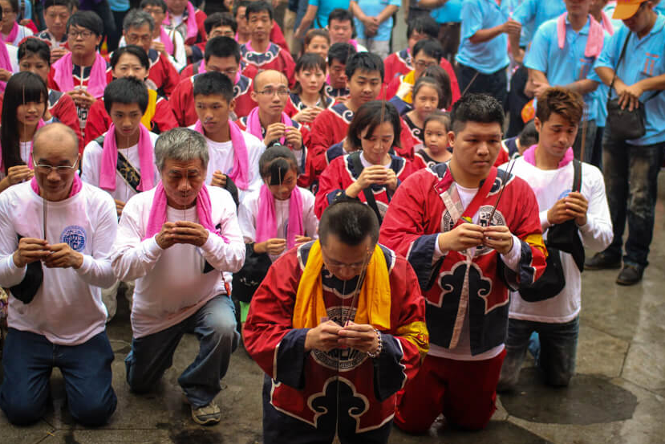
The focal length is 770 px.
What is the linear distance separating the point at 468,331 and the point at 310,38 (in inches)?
180

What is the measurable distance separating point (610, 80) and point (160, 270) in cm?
404

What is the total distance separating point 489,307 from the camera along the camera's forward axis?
12.8ft

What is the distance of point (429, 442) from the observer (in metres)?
4.04

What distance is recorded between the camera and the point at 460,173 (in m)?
3.85

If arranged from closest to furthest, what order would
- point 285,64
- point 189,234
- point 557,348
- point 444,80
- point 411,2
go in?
point 189,234
point 557,348
point 444,80
point 285,64
point 411,2

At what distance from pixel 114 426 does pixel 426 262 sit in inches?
73.0

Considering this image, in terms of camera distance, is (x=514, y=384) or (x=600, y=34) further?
(x=600, y=34)

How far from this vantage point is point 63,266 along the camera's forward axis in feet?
12.5

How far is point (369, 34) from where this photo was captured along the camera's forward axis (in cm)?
956

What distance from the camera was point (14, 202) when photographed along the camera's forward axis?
4.01m

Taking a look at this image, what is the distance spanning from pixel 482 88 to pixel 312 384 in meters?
5.64

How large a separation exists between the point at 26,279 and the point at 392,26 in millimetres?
6840

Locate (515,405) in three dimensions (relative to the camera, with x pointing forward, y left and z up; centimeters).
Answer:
(444, -106, -107)

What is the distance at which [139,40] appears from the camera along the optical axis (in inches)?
284

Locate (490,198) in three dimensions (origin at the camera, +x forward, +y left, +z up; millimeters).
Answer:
(3796, -788, 116)

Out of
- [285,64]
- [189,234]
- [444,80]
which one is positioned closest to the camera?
[189,234]

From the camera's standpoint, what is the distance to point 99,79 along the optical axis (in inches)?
255

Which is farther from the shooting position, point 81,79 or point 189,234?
point 81,79

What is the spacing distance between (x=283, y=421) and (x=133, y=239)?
1399mm

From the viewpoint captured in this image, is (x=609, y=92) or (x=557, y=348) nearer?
(x=557, y=348)

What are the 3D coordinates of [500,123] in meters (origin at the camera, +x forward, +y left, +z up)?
(3.73, -0.83, 0.48)

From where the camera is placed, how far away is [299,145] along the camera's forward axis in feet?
18.2
